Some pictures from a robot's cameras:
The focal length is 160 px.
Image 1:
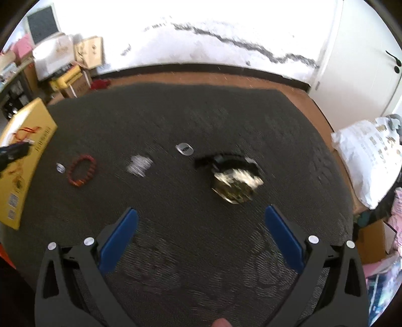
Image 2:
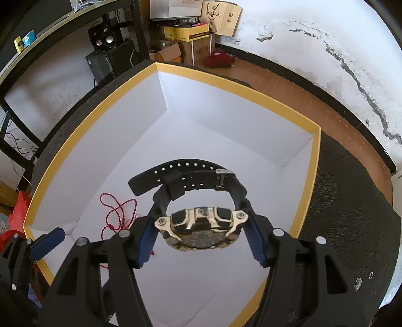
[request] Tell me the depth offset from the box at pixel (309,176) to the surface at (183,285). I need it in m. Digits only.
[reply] 0.038
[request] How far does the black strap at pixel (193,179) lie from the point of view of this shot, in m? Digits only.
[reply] 0.121
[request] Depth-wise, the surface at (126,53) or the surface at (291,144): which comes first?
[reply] surface at (291,144)
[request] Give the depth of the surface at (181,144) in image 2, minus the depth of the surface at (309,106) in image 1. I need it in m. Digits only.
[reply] -0.917
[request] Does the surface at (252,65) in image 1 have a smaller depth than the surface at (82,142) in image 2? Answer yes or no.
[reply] no
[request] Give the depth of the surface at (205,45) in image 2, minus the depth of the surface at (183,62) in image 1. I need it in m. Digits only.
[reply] -0.245
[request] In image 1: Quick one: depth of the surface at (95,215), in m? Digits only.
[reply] 0.170
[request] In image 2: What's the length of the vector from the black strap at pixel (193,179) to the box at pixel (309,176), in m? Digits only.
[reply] 0.104
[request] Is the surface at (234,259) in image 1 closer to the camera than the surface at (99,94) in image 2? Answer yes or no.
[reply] yes
